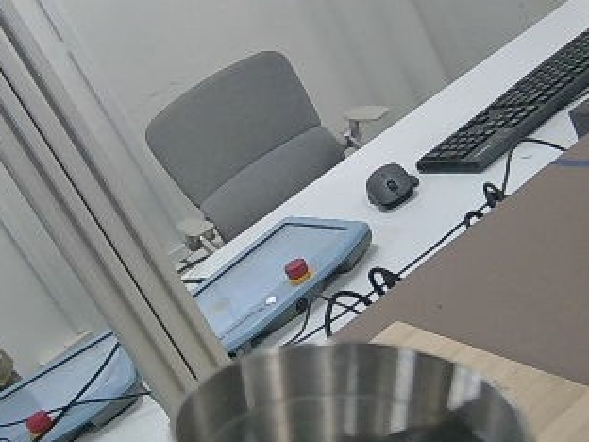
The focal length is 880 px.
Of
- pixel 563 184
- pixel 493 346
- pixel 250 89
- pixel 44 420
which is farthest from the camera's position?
pixel 250 89

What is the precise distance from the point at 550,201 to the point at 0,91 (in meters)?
0.46

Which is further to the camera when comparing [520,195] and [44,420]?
[44,420]

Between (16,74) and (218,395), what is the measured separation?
0.43 m

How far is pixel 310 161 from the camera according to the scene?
2277 mm

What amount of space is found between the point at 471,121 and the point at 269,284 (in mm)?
428

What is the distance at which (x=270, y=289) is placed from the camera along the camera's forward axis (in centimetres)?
109.5

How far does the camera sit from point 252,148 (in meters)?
2.29

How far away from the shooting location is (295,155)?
2281 millimetres

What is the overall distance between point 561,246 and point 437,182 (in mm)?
538

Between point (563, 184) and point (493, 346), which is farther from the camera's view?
point (563, 184)

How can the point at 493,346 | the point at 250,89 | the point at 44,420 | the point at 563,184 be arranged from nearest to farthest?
1. the point at 493,346
2. the point at 563,184
3. the point at 44,420
4. the point at 250,89

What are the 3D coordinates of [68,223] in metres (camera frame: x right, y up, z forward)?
(-0.158, -0.002, 0.611)

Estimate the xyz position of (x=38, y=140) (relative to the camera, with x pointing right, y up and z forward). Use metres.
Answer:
(-0.174, 0.055, 0.596)

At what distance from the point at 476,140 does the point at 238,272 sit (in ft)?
1.25

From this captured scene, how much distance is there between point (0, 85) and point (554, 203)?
1.513 ft

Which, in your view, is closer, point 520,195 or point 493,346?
point 493,346

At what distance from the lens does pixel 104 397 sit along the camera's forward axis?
1.06 m

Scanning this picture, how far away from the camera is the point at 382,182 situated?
125.0 cm

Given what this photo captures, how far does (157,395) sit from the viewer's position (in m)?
0.65

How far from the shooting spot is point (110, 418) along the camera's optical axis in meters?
1.06

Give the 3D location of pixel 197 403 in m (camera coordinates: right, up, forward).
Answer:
(-0.023, -0.043, 0.203)

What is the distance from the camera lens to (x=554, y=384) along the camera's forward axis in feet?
1.69
